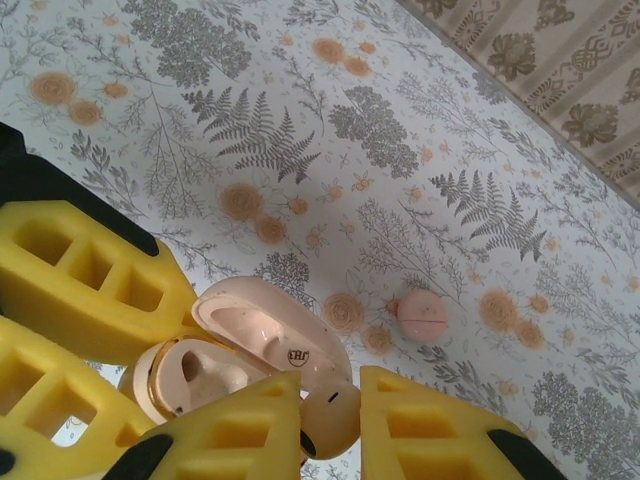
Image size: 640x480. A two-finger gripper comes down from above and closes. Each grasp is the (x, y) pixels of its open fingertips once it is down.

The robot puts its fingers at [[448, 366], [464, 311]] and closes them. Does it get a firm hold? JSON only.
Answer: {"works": false, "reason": "misses"}

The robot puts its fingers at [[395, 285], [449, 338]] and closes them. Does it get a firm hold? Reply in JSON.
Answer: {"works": true}

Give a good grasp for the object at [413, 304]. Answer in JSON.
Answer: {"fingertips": [[404, 283], [432, 350]]}

